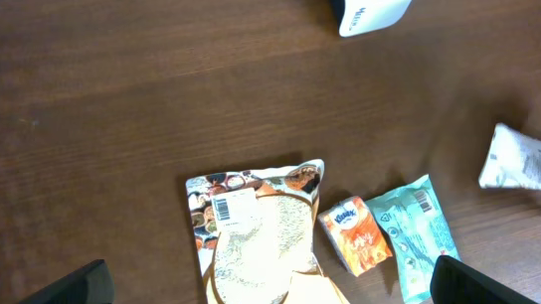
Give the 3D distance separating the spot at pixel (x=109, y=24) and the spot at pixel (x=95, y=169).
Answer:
17.9 cm
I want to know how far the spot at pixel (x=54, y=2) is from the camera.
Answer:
39.7 cm
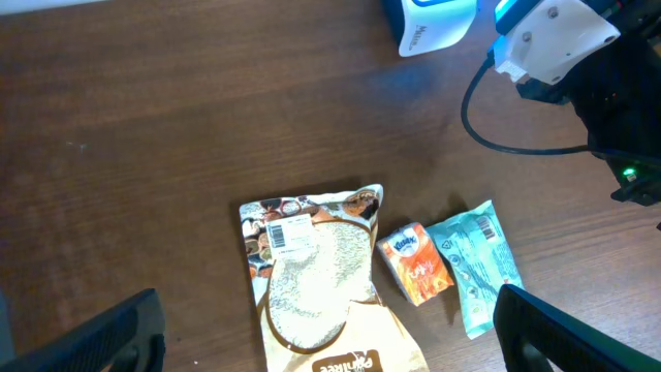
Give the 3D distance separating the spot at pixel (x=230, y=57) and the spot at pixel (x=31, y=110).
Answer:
22.3 cm
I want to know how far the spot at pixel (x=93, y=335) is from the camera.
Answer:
6.8 cm
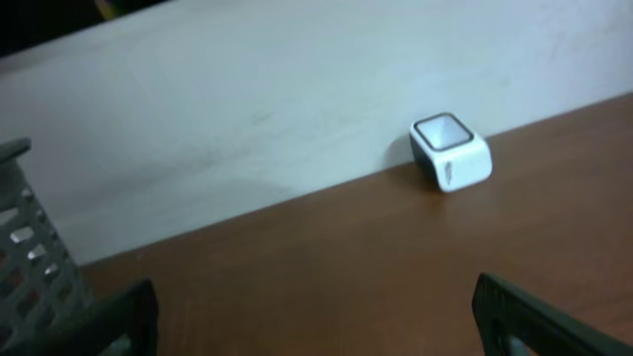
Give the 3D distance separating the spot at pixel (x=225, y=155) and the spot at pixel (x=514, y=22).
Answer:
55.9 cm
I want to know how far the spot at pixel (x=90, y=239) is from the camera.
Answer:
63.8 cm
